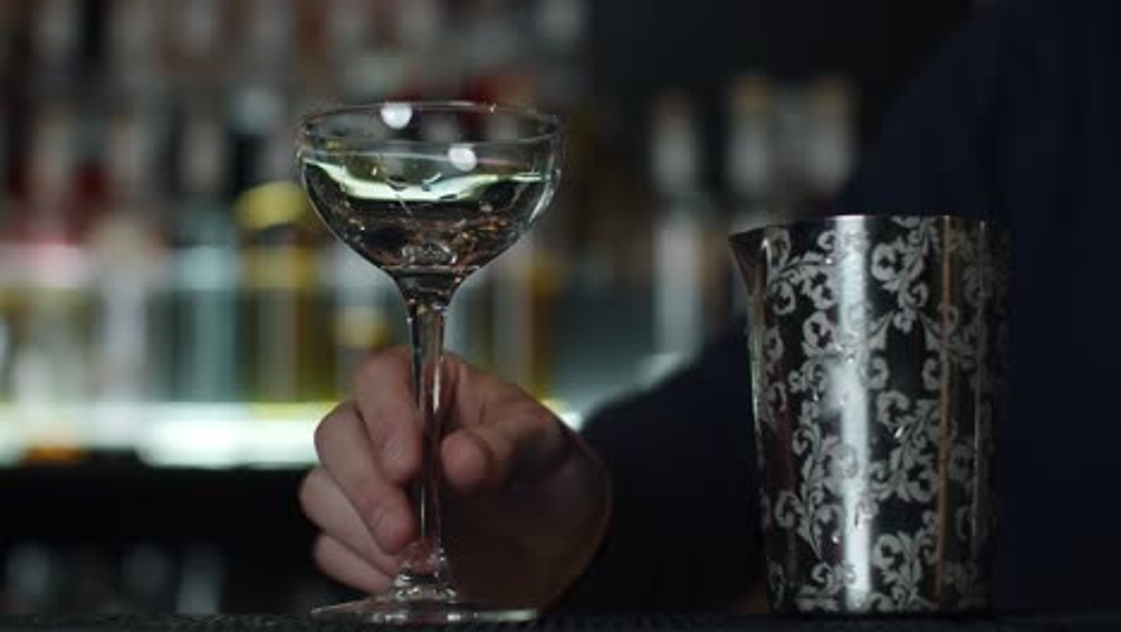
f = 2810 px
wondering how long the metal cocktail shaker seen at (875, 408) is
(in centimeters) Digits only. 12.3
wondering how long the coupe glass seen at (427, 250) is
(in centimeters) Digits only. 17.7
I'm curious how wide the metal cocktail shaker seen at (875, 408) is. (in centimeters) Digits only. 7.8
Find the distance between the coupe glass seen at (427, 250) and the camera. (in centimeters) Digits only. 97.6
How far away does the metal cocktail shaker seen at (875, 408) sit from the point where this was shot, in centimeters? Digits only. 87.4
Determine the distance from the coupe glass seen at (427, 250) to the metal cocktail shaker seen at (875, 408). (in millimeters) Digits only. 184
